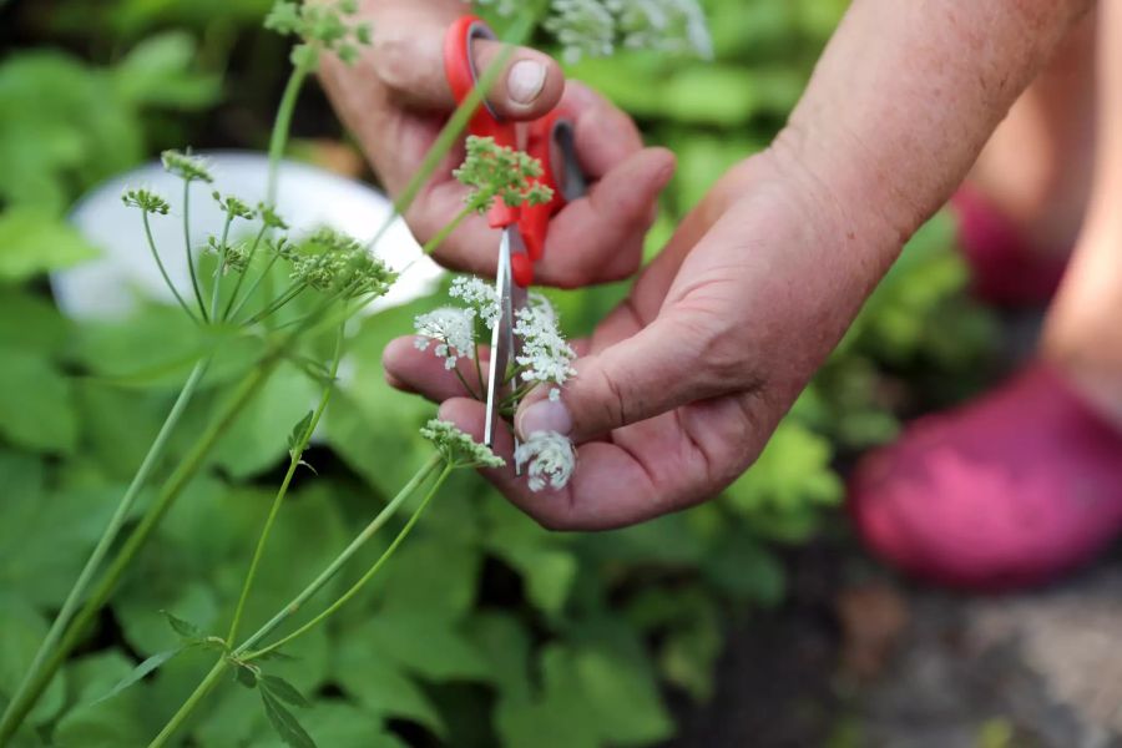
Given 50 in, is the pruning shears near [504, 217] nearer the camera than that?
yes
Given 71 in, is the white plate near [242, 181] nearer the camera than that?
yes
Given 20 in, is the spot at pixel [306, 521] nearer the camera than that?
no
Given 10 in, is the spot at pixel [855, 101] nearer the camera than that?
no
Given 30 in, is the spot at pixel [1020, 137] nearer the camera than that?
no
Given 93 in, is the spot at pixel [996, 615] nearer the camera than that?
yes
